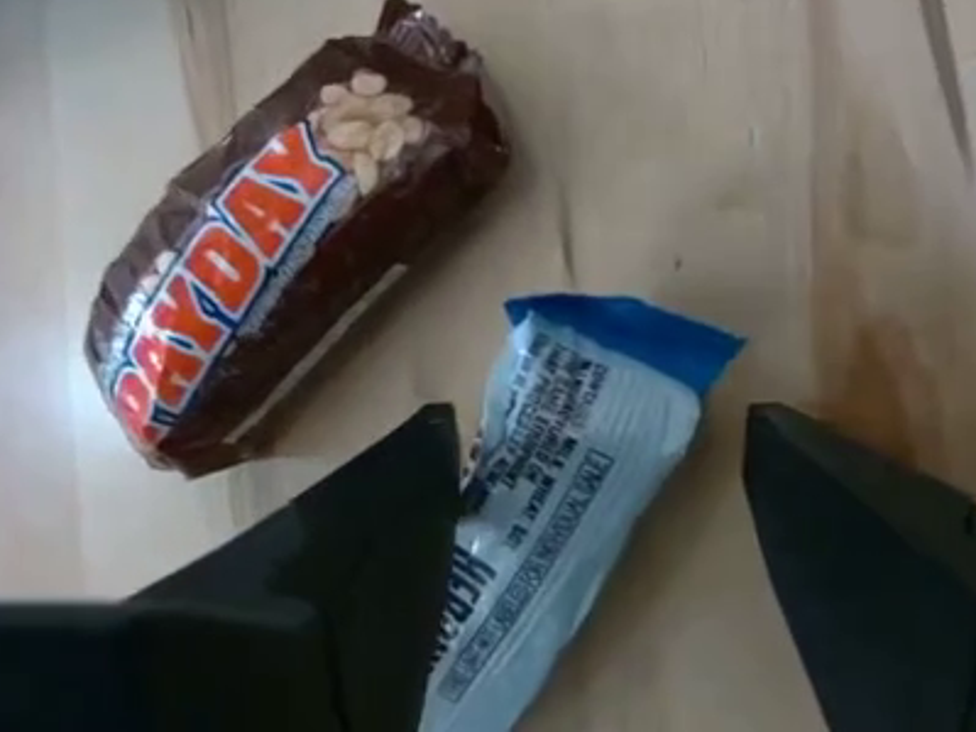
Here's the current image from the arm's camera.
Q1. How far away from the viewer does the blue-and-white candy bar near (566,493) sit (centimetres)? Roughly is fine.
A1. Roughly 10 centimetres

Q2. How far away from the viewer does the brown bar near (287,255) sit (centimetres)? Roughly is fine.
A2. Roughly 11 centimetres

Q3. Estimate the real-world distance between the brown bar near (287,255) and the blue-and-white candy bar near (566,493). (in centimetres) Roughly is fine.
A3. Roughly 5 centimetres

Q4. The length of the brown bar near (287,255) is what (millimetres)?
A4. Roughly 80 millimetres

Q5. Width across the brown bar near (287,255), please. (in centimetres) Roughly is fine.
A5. Roughly 3 centimetres

